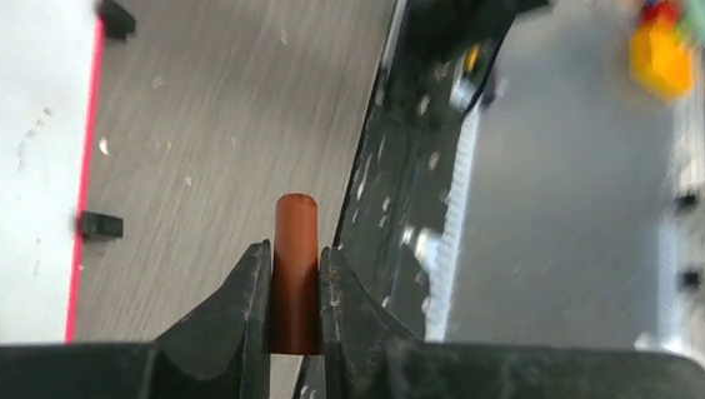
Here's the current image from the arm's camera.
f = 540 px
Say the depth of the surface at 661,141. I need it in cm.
81.2 cm

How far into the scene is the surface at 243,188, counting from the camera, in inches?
16.1 in

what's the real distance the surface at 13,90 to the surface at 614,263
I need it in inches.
25.6 in

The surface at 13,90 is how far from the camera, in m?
0.258 m

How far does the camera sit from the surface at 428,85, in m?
0.538 m

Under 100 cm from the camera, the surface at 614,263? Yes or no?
Yes

